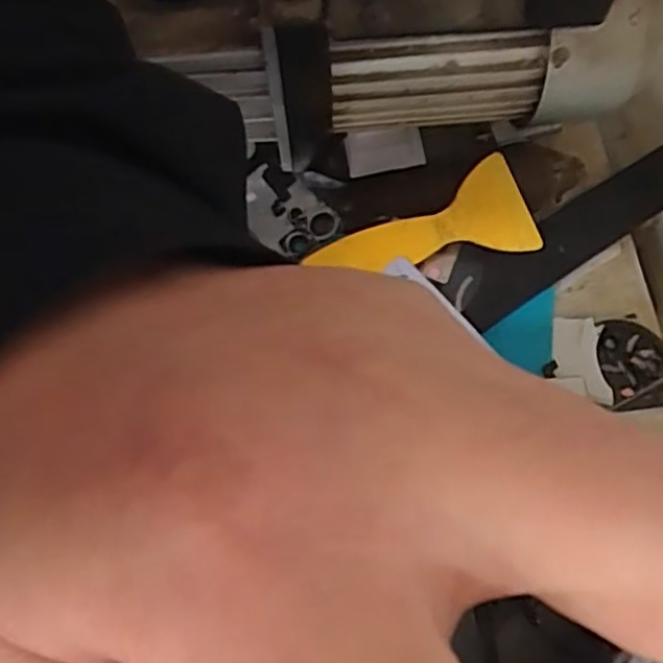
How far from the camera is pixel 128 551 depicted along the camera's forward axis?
0.08 meters

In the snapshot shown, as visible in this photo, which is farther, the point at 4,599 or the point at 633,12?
the point at 633,12

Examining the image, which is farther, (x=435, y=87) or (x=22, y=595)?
(x=435, y=87)

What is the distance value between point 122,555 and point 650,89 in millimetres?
507

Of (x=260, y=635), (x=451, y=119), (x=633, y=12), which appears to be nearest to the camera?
(x=260, y=635)

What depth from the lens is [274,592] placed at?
7.7 cm

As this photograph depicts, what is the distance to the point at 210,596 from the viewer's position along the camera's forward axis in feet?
0.25

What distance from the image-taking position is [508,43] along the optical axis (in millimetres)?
335

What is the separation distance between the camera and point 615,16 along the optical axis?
32.7 cm

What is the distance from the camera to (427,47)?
13.13 inches

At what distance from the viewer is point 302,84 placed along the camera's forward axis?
0.34m

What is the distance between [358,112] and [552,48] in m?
0.10

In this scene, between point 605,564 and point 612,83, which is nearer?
point 605,564

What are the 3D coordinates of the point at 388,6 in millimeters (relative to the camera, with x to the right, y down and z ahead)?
(27, -151, 318)

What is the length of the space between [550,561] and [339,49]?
293 mm

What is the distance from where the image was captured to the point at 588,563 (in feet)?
0.27

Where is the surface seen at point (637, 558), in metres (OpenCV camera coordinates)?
(0.033, 0.024, 0.079)

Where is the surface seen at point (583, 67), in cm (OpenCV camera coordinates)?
(12.5, -13.2, 34.5)

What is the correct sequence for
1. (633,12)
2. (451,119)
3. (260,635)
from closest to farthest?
(260,635) → (633,12) → (451,119)

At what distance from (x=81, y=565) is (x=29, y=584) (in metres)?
0.01

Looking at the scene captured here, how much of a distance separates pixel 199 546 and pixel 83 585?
0.02m

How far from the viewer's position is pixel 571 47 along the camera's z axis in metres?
0.34

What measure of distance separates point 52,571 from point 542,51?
0.33m
